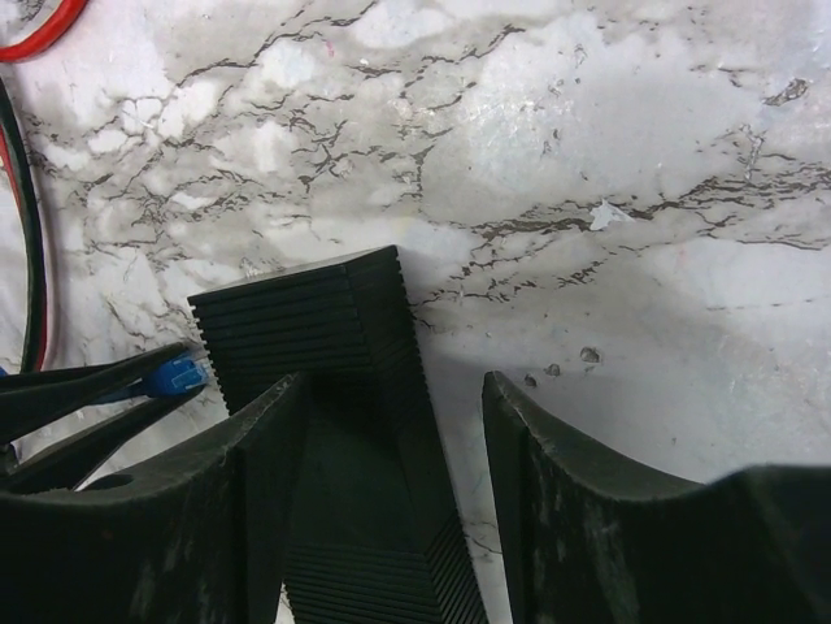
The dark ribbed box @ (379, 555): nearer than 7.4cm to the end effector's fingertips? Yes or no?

yes

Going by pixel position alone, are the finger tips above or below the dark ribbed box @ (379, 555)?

above

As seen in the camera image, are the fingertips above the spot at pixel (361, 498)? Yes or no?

yes

